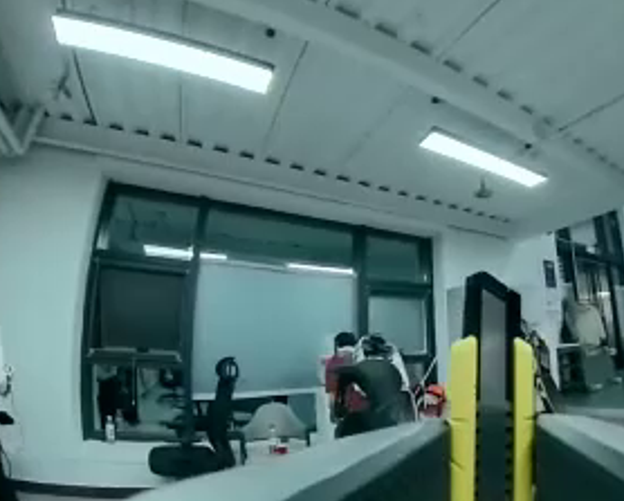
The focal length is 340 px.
Looking at this photo, what's the depth of the spot at <277, 252>? Report lengths in centimeters. Write numbers in words.
Three hundred sixty-nine centimetres.
ok so the spot at <517, 254> and the spot at <187, 223>, which one is further away from the camera in this shot
The spot at <517, 254>.
In this photo, does the spot at <481, 126> lie less than 300 centimetres from the point the shot was taken from?
Yes.
Which one is more in the foreground, the spot at <535, 266> or the spot at <178, 317>?
The spot at <178, 317>.
